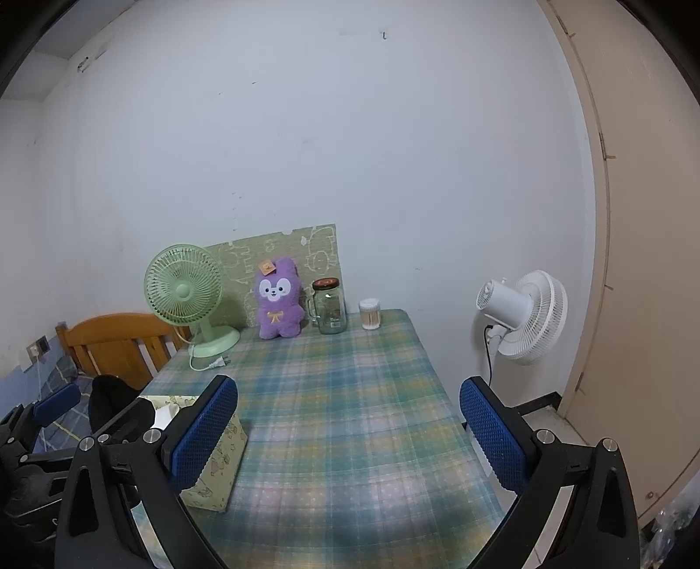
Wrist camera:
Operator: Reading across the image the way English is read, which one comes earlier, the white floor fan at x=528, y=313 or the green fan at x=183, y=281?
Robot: the green fan
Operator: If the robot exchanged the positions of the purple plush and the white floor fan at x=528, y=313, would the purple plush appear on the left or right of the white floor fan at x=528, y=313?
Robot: right
